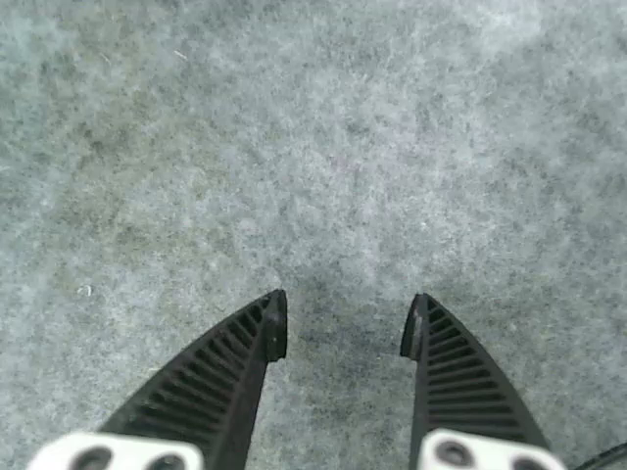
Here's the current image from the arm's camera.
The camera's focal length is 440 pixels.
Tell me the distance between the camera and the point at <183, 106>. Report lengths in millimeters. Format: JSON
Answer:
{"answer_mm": 142}
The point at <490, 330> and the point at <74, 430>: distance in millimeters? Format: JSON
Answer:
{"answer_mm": 129}
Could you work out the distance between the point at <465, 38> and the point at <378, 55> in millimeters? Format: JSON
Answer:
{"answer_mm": 29}
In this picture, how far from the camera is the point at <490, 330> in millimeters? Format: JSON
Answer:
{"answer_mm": 136}
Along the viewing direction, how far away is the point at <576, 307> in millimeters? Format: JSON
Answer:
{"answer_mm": 137}
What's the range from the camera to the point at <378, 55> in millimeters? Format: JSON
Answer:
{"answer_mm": 144}
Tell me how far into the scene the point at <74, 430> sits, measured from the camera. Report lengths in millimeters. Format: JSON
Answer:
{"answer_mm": 133}
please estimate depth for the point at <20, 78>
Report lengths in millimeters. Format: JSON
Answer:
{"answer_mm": 143}
